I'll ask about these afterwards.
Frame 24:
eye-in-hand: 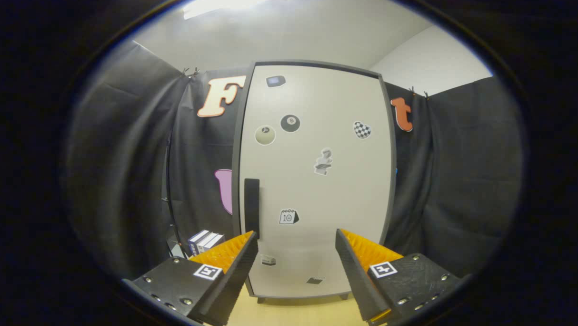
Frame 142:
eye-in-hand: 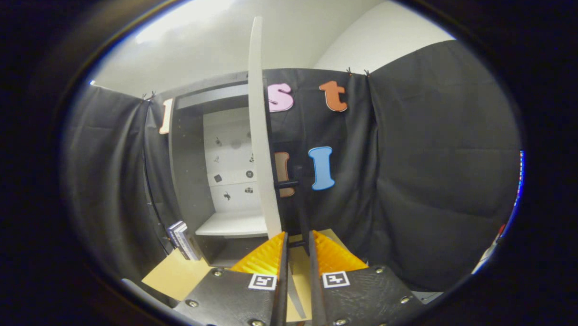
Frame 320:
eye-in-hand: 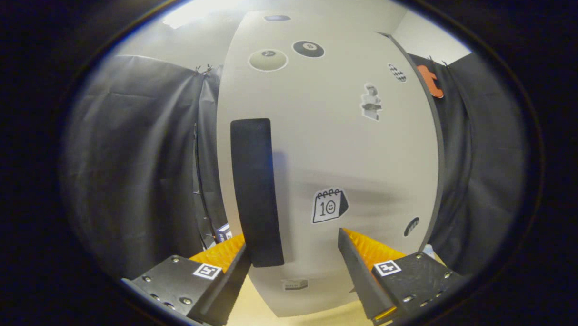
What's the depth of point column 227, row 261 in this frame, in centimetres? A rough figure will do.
8 cm

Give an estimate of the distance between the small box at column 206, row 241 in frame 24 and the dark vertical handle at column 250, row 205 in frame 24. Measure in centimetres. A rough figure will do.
45 cm

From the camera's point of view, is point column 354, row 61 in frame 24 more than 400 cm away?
no

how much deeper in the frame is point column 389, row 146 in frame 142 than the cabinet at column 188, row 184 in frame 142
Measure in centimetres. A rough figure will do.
38 cm

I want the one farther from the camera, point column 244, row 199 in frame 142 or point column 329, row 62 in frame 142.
point column 329, row 62 in frame 142

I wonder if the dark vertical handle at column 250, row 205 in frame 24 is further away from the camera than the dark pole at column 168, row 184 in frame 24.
no

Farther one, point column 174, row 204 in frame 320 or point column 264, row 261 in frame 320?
point column 174, row 204 in frame 320

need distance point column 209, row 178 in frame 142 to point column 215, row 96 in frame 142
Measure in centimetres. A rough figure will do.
48 cm

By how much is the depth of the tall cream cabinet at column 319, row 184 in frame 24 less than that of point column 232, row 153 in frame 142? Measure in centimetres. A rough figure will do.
48 cm

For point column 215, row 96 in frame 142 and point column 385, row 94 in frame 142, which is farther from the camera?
point column 385, row 94 in frame 142

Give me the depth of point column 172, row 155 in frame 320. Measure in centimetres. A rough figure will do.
69 cm

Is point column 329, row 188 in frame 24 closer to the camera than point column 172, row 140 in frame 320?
yes

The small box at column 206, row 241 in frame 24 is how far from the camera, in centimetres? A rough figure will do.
50 cm

